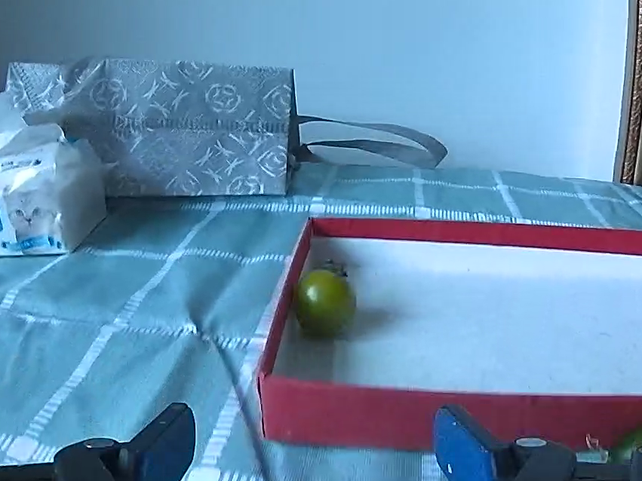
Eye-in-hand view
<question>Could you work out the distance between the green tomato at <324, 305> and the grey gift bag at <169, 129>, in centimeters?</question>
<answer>That's roughly 29.3 centimeters.</answer>
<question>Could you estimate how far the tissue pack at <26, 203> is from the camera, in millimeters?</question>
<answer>Looks like 383 millimeters.</answer>
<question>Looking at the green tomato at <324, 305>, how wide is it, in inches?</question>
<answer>About 1.3 inches, judging by the image.</answer>
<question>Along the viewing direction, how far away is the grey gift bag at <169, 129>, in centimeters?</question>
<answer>The grey gift bag at <169, 129> sits about 49.9 centimeters away.</answer>
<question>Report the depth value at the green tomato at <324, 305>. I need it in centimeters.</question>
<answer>I'd estimate 29.3 centimeters.</answer>
